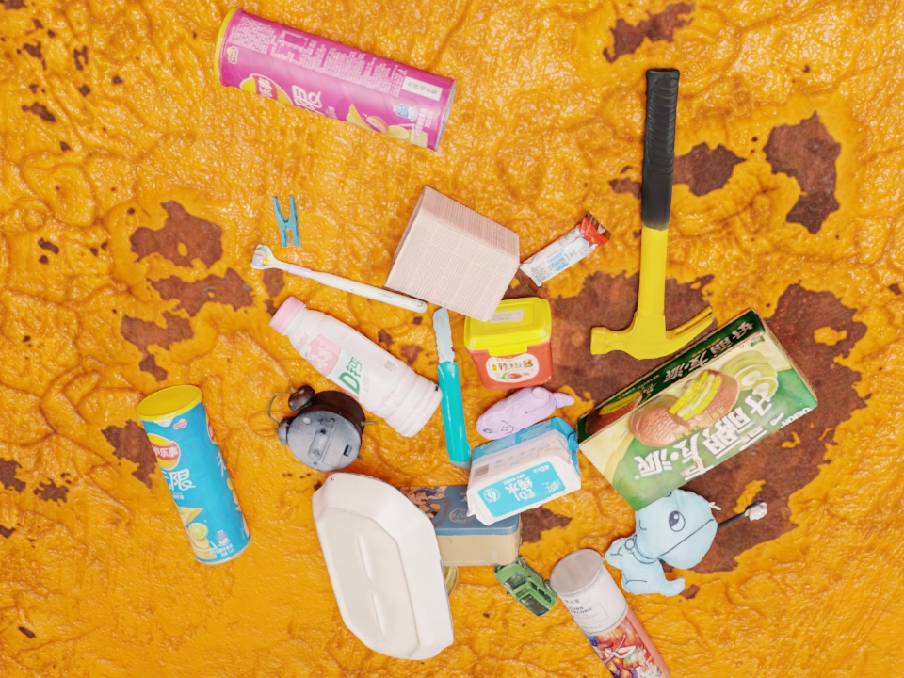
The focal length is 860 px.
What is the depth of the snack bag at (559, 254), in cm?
89.0
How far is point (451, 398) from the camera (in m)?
0.971
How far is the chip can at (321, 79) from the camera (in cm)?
80.1
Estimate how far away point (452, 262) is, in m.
0.821
